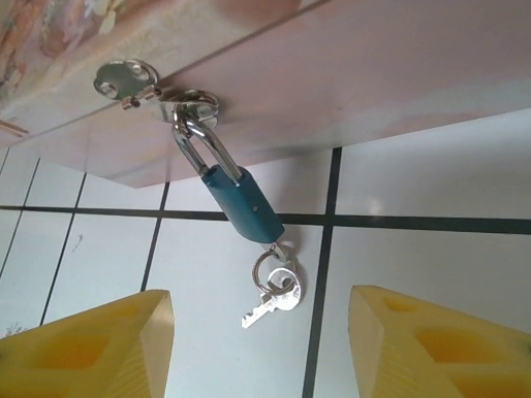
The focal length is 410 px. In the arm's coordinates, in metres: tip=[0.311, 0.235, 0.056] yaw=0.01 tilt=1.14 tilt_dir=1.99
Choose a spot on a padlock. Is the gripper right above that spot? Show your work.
Padlock: pixel (229, 183)
Spot straight below the gripper: (358, 327)
Error right in the picture: about -0.015 m
Error up in the picture: about 0.039 m
Picture right, in the arm's axes = (cos(yaw), sin(yaw)) = (cos(0.01), sin(0.01)) = (1.000, 0.010)
Picture up, in the arm's axes = (-sin(yaw), cos(yaw)) = (-0.010, 1.000)
Move = error right * picture right + error up * picture up = -0.015 * (1.000, 0.010) + 0.039 * (-0.010, 1.000) = (-0.015, 0.039) m
Target = tip + move = (0.311, 0.235) + (-0.015, 0.039) = (0.296, 0.274) m
Distance to move = sqrt((-0.015)^2 + 0.039^2) = 0.042 m
Lined up (within 0.02 m)? 0.042 >= 0.02, so no
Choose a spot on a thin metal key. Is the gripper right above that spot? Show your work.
Thin metal key: pixel (280, 277)
Spot straight below the gripper: (358, 327)
Error right in the picture: about -0.027 m
Error up in the picture: about 0.018 m
Picture right, in the arm's axes = (cos(yaw), sin(yaw)) = (cos(0.01), sin(0.01)) = (1.000, 0.010)
Picture up, in the arm's axes = (-sin(yaw), cos(yaw)) = (-0.010, 1.000)
Move = error right * picture right + error up * picture up = -0.027 * (1.000, 0.010) + 0.018 * (-0.010, 1.000) = (-0.027, 0.018) m
Target = tip + move = (0.311, 0.235) + (-0.027, 0.018) = (0.284, 0.253) m
Distance to move = sqrt((-0.027)^2 + 0.018^2) = 0.032 m
Lined up (within 0.02 m)? 0.032 >= 0.02, so no
